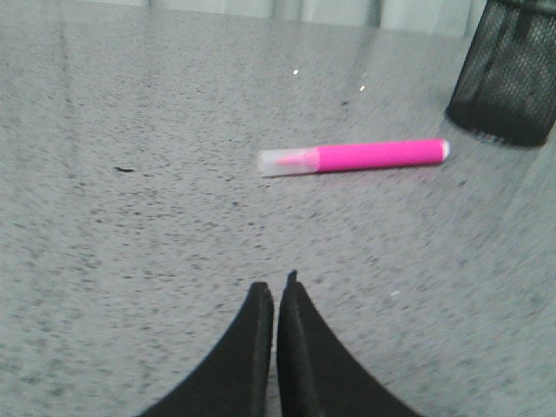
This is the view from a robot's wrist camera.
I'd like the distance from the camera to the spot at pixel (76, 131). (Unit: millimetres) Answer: I'd estimate 270 mm.
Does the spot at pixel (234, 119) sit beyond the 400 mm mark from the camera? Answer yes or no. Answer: no
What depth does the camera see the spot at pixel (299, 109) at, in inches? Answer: Maybe 13.4 in.
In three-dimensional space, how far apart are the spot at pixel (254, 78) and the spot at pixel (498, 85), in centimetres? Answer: It comes to 19.8 cm.
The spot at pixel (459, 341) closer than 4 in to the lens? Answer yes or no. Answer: no
